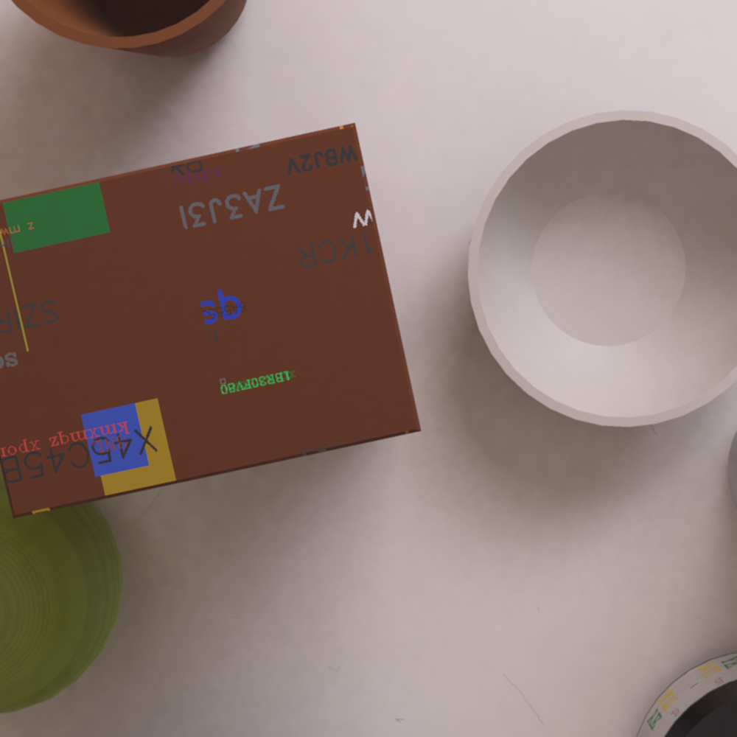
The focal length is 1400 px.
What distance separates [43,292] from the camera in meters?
0.303

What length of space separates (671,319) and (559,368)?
4.3 centimetres

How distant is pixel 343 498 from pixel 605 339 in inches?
4.10

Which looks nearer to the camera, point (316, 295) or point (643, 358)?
point (316, 295)

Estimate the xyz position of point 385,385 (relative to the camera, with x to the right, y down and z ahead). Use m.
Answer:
(0.004, 0.004, 0.304)

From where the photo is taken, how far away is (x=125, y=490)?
30.6 centimetres

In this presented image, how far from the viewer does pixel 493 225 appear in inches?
17.69

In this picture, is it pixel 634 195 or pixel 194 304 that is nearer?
pixel 194 304

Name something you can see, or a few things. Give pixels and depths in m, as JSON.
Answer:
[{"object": "box", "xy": [195, 322], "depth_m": 0.303}]

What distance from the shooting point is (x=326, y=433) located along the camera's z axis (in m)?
0.305

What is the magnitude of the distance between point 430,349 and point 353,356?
6.87 inches

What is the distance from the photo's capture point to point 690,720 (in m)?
0.452

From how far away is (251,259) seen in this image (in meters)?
0.302

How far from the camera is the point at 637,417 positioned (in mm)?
442

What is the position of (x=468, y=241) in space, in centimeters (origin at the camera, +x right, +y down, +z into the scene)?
(3.4, -4.3, 47.4)

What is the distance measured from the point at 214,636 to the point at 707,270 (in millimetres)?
209

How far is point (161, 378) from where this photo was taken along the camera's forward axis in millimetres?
304

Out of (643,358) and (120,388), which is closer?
(120,388)
